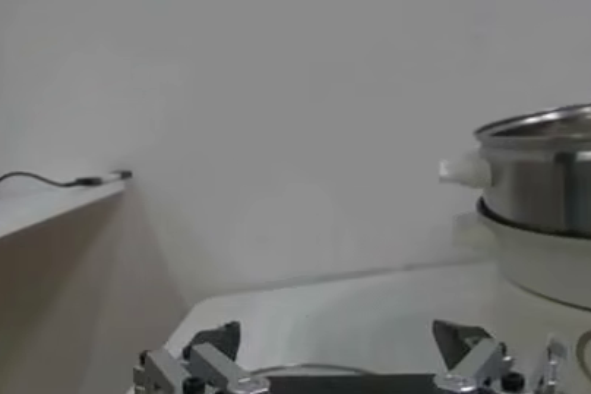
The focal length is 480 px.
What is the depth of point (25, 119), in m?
0.766
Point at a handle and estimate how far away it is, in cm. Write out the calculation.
Location: (465, 172)
Opposite edges: (439, 169), (490, 169)
Apparent size = 490 - 439 = 51 px
Real size ~ 4.5 cm
Depth = focal length * real size / apparent size = 480 * 4.5 / 51 = 42.4 cm
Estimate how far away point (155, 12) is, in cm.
70.7
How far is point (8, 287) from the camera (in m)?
0.836
